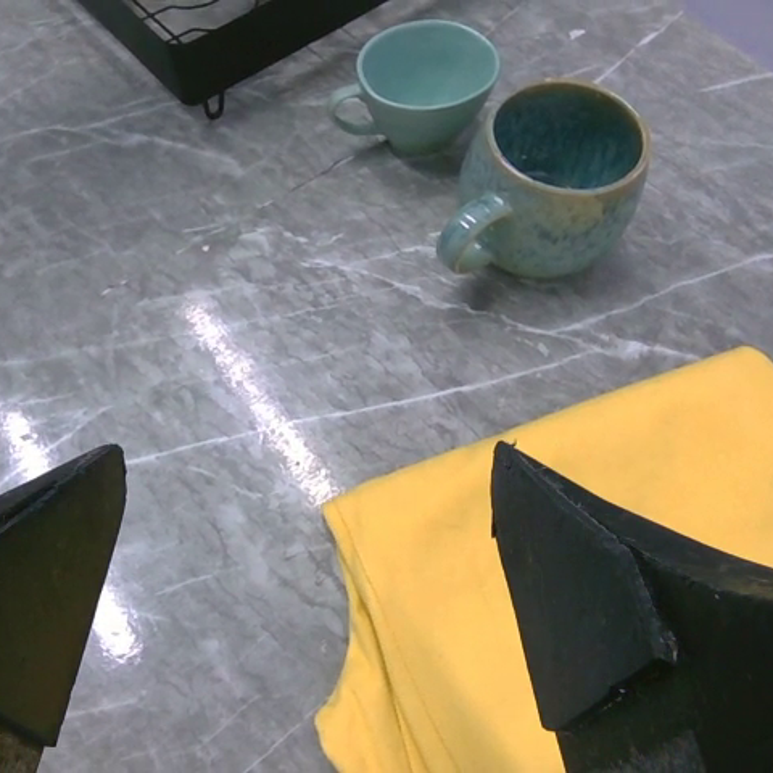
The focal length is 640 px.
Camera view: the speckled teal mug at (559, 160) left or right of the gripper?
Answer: Relative to the gripper, the speckled teal mug at (559, 160) is on the right.
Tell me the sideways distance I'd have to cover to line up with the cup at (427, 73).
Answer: The lateral offset of the cup at (427, 73) from the gripper fingertips is 75mm right.
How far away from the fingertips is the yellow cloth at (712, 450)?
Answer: Straight-line range from the fingertips to the yellow cloth at (712, 450): 268mm.
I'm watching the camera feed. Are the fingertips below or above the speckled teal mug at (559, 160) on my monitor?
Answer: In the image, the fingertips are below the speckled teal mug at (559, 160).
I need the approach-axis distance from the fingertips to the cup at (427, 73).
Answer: Only counting the approach direction, the cup at (427, 73) is forward of the fingertip plane by 380mm.
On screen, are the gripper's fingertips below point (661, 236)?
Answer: Yes.
